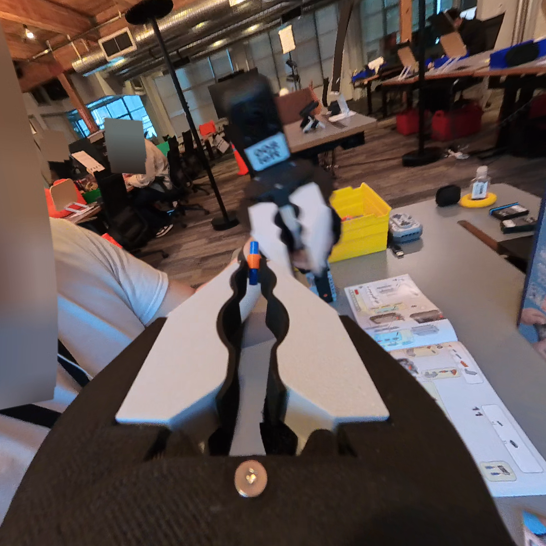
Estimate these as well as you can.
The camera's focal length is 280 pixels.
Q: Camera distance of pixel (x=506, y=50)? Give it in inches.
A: It's about 86.4 in away.
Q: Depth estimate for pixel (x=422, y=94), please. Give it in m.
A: Roughly 2.876 m from the viewpoint.
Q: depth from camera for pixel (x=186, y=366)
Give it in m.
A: 0.074 m.
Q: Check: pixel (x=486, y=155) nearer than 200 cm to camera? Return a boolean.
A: false
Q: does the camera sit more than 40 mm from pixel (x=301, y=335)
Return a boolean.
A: true
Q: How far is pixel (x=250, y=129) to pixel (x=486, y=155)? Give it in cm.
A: I'd say 336.3 cm.
